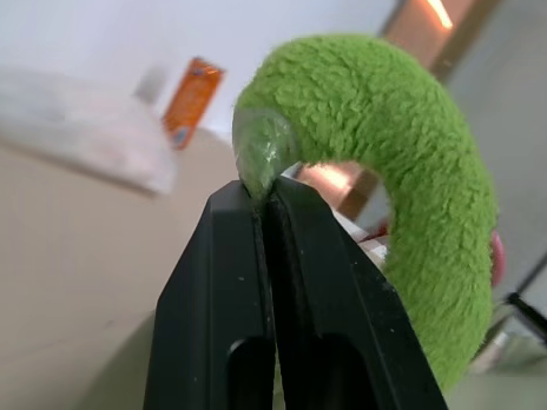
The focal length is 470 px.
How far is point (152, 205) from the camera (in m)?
0.51
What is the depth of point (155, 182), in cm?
51.5
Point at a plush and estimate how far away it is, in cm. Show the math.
Position in the image: (404, 180)
Edges: (267, 59), (491, 287)
Size in the image = sqrt((491 - 267)^2 + (287 - 59)^2) = 320 px
Physical size: about 6.6 cm
Distance from the camera = focal length * physical size / size in the image = 470 * 6.6 / 320 = 9.7 cm
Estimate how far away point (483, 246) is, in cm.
9.2
